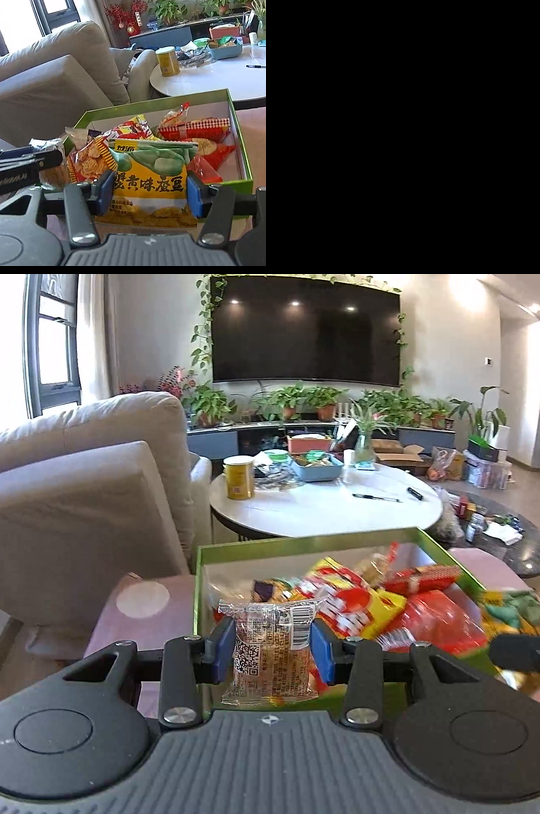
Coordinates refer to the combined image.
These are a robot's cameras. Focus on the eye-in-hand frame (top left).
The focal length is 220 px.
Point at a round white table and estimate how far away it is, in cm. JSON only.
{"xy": [235, 76], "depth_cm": 76.1}
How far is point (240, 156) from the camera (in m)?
0.25
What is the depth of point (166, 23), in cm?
215.5
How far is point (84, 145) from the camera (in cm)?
32.9
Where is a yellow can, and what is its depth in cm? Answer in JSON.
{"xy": [168, 61], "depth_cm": 90.4}
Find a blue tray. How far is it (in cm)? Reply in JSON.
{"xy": [225, 50], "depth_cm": 91.3}
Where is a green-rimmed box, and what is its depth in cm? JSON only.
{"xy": [240, 138], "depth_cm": 23.9}
